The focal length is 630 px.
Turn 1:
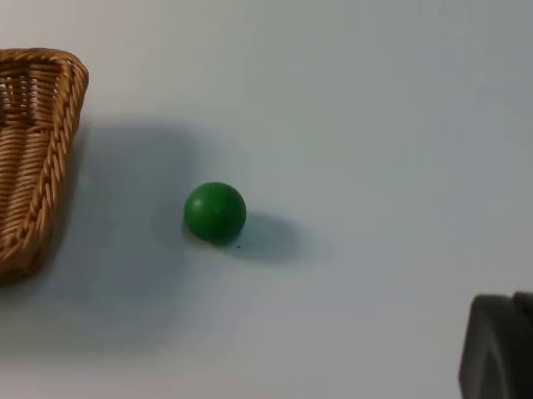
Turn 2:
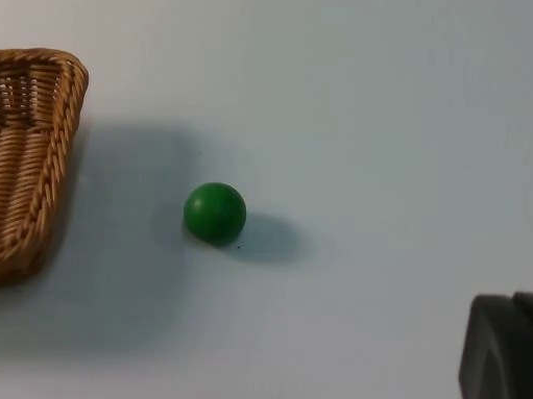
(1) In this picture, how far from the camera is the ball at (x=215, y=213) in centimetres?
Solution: 43.1 cm, roughly.
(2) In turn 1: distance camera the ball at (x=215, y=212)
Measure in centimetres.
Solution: It's about 43.1 cm away.
